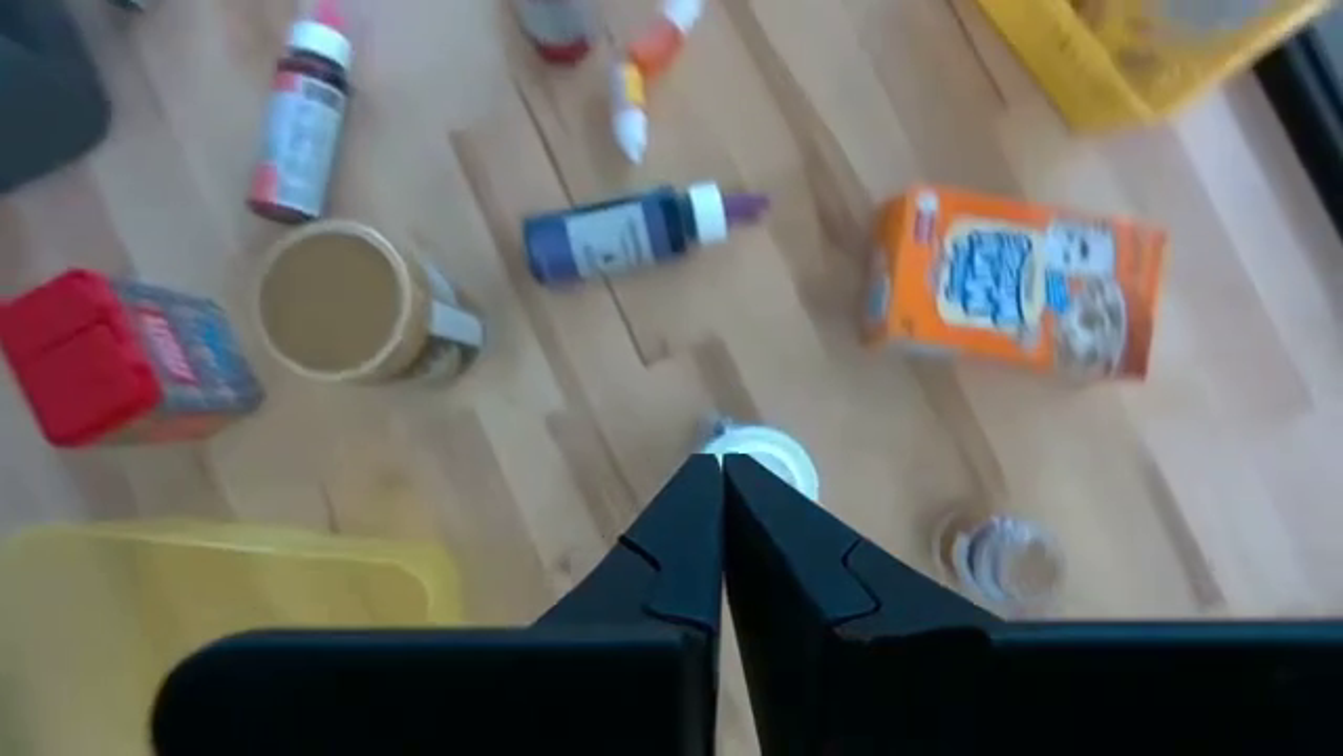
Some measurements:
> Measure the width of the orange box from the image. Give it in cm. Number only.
7.4
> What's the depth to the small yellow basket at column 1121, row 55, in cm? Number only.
31.7
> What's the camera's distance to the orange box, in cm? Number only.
30.9
